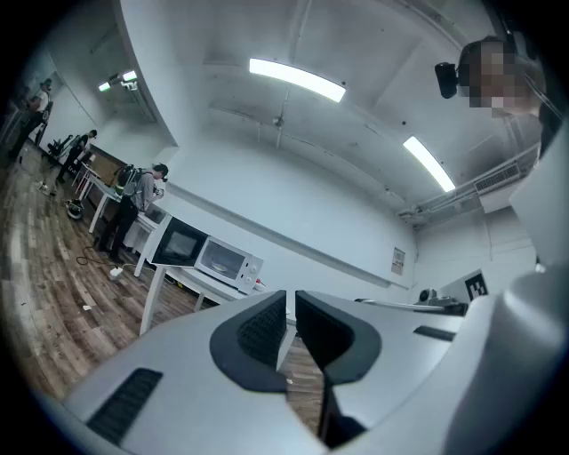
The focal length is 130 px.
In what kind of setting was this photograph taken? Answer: It was taken in a white-walled indoor workspace with a wood-patterned floor.
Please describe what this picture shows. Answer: A wide-angle view past a pair of black and grey gripper jaws shows a bright indoor workspace where several people stand near a row of tables, with one more person close by at the upper right.
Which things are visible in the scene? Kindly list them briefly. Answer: Gripper jaws, microwave, tables, people, ceiling lights
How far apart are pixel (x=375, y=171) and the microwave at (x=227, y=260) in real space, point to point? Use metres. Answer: 2.9m
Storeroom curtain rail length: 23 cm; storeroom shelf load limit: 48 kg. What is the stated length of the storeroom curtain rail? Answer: 23 cm
